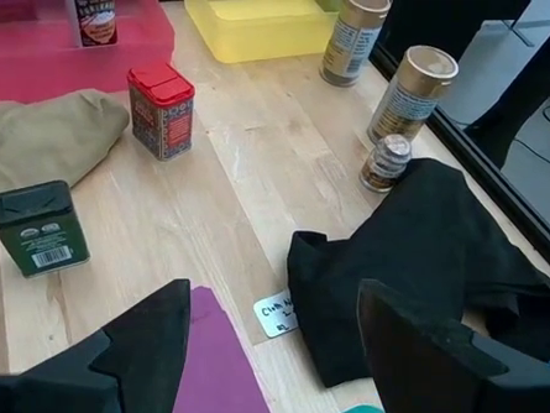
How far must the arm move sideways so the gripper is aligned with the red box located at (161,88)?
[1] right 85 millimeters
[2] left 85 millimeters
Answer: 2
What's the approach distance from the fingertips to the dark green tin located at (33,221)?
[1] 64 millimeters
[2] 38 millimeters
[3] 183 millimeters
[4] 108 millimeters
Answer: 3
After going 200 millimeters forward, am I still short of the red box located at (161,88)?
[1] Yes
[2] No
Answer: 1
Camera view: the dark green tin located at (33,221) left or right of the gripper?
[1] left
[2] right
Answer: 1
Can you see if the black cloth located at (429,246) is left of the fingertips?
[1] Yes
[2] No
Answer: 2
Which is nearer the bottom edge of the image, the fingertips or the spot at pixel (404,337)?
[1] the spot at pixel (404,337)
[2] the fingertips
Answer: 1
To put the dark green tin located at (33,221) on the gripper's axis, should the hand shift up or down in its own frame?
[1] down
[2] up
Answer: 1
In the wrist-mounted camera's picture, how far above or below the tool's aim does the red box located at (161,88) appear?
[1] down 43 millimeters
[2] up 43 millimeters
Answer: 2
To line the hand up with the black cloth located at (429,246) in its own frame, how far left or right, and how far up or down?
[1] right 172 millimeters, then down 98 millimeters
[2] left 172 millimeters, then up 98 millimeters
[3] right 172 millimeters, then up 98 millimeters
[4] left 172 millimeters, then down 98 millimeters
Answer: 1
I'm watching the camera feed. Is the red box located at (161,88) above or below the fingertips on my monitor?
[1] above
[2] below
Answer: 1
